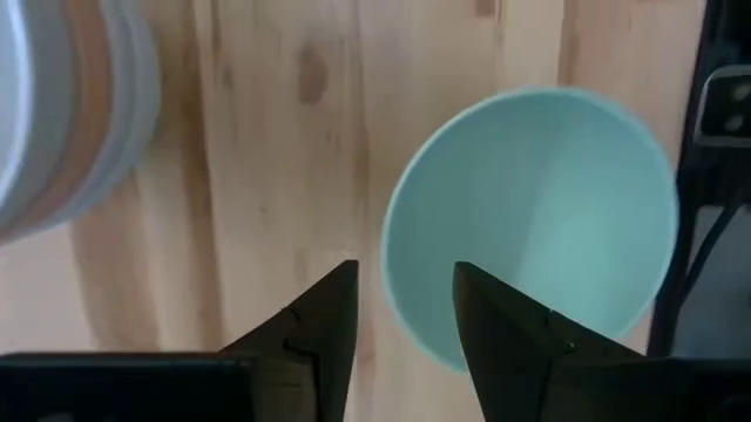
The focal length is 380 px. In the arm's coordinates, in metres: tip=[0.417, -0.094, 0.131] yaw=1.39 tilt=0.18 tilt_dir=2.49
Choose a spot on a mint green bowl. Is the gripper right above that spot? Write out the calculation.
Mint green bowl: at (533, 197)
Going straight down, the gripper lands at: (376, 204)
Offset right in the picture ≈ 0.103 m
Offset up in the picture ≈ 0.004 m
Picture right, in the arm's axes = (cos(yaw), sin(yaw)) = (cos(1.39), sin(1.39)) = (0.180, 0.984)
Picture up, in the arm's axes = (-sin(yaw), cos(yaw)) = (-0.984, 0.180)
Move = offset right × picture right + offset up × picture up = 0.103 × (0.180, 0.984) + 0.004 × (-0.984, 0.180) = (0.015, 0.102) m
New position = tip + move = (0.417, -0.094) + (0.015, 0.102) = (0.432, 0.008) m
Length of the move = √(0.015² + 0.102²) = 0.103 m
Lined up (within 0.02 m)? 0.103 ≥ 0.02, so no
